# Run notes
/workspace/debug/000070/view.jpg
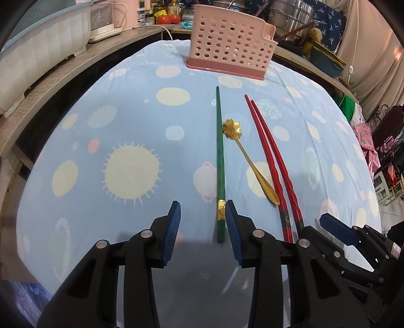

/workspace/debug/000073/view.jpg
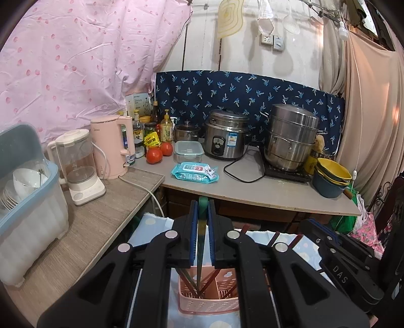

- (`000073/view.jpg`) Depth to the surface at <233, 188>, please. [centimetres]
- 64.2 centimetres.
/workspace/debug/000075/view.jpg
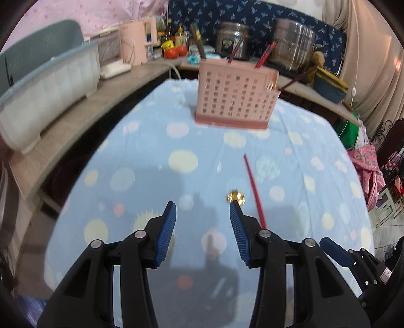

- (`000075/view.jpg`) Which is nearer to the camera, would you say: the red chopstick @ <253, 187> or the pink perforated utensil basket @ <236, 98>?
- The red chopstick.
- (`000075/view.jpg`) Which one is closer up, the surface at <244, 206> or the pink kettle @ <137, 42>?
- The surface at <244, 206>.
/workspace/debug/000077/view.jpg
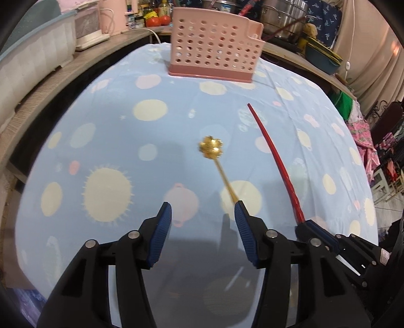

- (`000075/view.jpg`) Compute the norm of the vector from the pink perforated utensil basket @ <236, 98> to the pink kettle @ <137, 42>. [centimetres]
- 60.0 centimetres.
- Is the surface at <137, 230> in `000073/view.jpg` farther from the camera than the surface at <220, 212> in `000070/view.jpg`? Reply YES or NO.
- YES.
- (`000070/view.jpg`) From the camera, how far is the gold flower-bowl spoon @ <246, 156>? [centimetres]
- 17.9 centimetres.
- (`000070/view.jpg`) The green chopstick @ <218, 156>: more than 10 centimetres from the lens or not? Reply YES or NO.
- YES.
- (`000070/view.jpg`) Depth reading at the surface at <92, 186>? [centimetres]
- 13.4 centimetres.
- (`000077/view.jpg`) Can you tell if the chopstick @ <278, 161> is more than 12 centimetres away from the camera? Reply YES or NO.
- YES.
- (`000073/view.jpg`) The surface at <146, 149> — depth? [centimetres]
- 80.9 centimetres.
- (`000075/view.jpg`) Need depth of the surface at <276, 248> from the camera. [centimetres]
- 6.2 centimetres.
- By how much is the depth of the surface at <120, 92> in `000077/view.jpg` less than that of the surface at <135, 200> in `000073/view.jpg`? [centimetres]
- 25.0 centimetres.
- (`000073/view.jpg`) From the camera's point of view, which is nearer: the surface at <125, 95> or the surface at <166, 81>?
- The surface at <125, 95>.
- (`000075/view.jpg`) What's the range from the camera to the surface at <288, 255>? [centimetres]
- 6.2 centimetres.
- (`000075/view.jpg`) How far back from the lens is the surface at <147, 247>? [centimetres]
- 6.9 centimetres.
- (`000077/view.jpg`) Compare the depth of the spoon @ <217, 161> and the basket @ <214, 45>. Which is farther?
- The basket.
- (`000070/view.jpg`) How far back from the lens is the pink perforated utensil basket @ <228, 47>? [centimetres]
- 24.6 centimetres.
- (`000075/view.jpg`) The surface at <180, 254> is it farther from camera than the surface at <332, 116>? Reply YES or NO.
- NO.
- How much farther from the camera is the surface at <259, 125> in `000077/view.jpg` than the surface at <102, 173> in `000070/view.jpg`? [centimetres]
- 7.9 centimetres.
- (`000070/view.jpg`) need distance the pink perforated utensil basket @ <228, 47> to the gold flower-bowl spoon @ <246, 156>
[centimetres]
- 23.8 centimetres.
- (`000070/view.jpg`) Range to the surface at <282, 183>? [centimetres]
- 16.6 centimetres.
